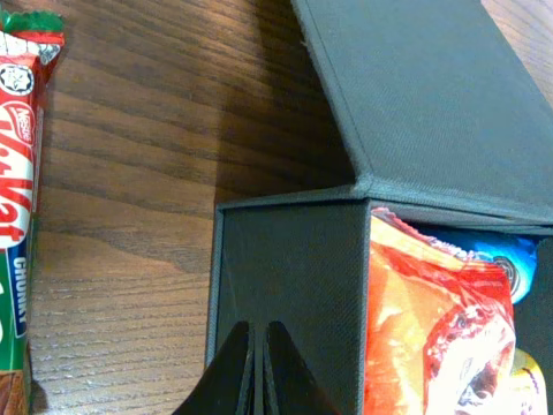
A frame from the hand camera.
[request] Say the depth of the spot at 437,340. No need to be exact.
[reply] 5 in
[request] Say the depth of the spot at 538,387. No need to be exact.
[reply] 7 in
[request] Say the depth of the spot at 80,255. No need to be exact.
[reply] 5 in
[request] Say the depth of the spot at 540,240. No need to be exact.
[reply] 9 in
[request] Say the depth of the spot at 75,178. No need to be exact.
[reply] 5 in
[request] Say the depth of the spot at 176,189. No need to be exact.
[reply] 6 in
